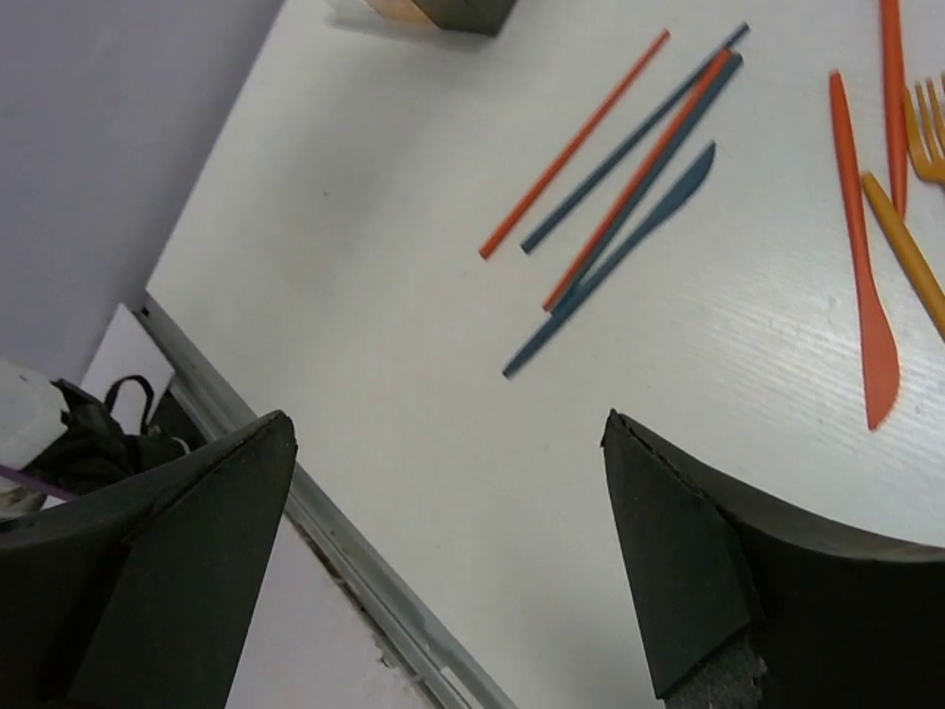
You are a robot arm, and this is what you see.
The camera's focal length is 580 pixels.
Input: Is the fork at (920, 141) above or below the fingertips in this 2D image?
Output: The fork at (920, 141) appears above the fingertips in the 2D image.
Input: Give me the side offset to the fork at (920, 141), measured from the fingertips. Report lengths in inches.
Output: About 8.8in to the right, I think.
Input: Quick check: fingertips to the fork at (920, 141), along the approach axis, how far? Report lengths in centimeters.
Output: About 17.9cm, forward only.
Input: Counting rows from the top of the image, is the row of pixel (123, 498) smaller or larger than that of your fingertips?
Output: The row number is larger for pixel (123, 498).
